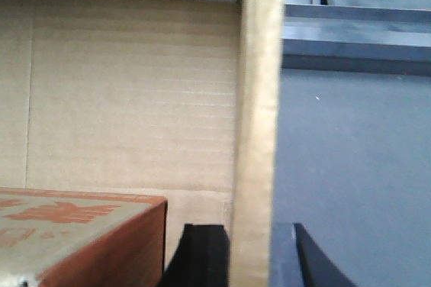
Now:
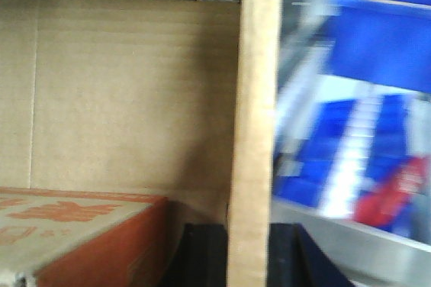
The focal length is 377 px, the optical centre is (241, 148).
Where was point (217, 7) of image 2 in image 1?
[214, 5]
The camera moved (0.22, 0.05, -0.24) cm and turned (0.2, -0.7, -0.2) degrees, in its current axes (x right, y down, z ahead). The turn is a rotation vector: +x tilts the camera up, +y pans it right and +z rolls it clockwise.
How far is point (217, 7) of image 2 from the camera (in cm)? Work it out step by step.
In image 1: (214, 5)
Lens distortion: small
Without the rotation = (214, 5) rotated by (-0.2, 0.7, 0.2) degrees = (219, 7)
Disparity in x = 219 - 217 = 2 px, too small to triangulate
Depth by eye ≈ 26.2 cm
